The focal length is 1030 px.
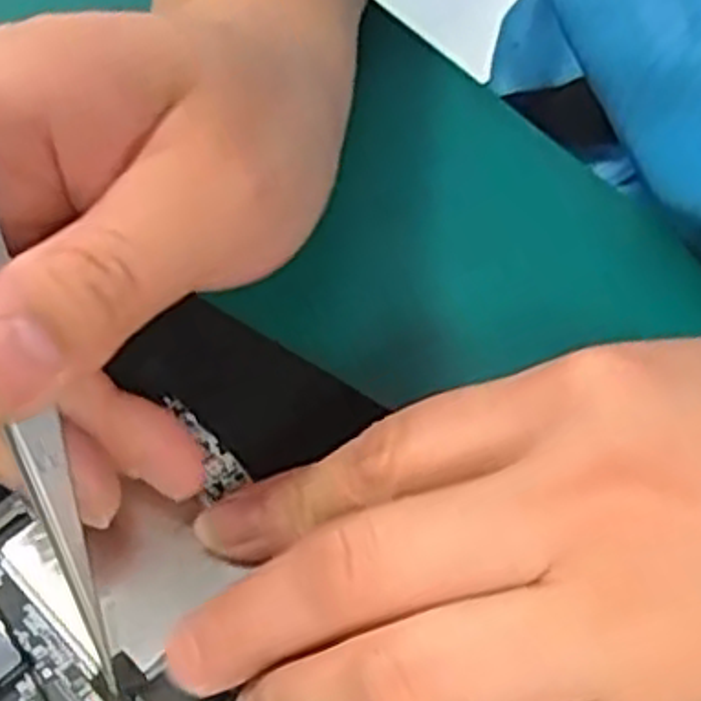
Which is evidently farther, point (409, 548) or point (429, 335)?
point (429, 335)

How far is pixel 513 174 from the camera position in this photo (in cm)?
27.2

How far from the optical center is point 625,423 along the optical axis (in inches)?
6.47

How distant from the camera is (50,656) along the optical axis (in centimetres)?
19.9

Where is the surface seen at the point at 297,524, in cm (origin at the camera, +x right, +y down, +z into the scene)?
(-1.1, 3.5, 20.4)

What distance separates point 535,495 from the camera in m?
0.163

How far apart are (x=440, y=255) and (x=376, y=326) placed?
0.083ft

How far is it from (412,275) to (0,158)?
11.2cm

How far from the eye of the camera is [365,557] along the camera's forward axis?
0.167 m

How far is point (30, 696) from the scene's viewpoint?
0.637 ft

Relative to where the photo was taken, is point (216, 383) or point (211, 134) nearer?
point (211, 134)

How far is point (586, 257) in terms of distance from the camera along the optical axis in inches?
10.02

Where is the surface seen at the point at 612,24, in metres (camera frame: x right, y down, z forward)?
(0.064, -0.081, 0.274)

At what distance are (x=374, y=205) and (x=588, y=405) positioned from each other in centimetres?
10.8

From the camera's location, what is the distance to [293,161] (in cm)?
19.7

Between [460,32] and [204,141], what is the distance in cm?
49.6

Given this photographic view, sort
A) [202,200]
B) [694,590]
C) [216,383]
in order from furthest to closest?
1. [216,383]
2. [202,200]
3. [694,590]

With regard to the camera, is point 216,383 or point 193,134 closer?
point 193,134

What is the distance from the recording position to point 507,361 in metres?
0.239

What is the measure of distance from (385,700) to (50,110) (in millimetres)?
110

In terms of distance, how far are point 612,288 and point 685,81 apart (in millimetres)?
51

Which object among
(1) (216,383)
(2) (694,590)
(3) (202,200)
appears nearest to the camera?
(2) (694,590)

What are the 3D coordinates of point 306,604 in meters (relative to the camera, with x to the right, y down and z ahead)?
(-0.008, 0.043, 0.170)
